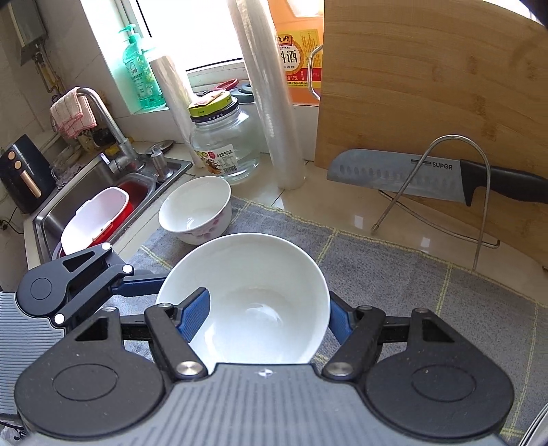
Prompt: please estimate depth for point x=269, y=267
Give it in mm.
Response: 157 mm

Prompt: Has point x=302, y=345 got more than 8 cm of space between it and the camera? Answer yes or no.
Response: Yes

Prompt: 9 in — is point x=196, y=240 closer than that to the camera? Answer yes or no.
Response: No

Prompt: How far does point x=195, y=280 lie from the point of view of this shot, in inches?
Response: 6.1 in

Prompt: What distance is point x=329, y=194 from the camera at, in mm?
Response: 362 mm

